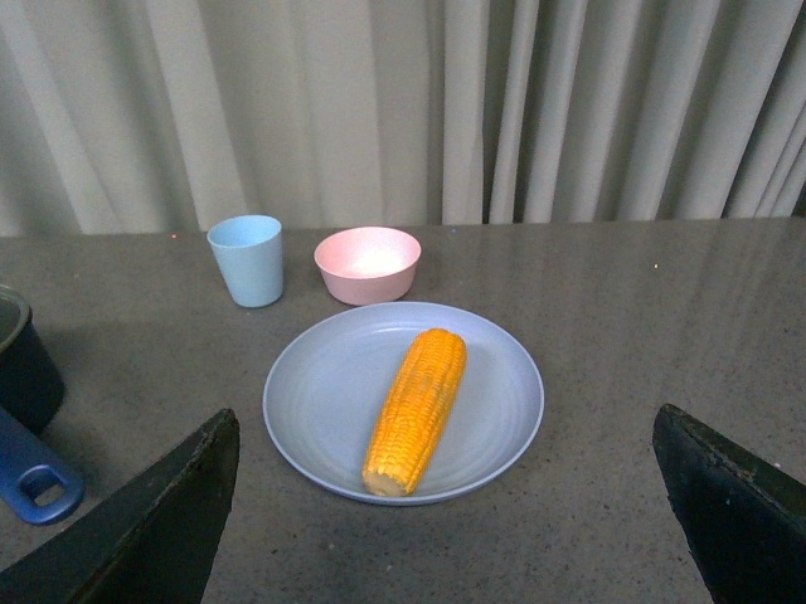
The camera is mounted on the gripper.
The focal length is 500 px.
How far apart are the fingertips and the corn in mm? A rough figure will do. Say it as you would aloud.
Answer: two hundred sixty millimetres
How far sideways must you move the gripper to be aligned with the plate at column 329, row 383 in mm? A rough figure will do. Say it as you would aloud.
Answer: left by seventy-three millimetres
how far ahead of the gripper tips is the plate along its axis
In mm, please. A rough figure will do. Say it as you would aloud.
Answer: two hundred sixty-nine millimetres
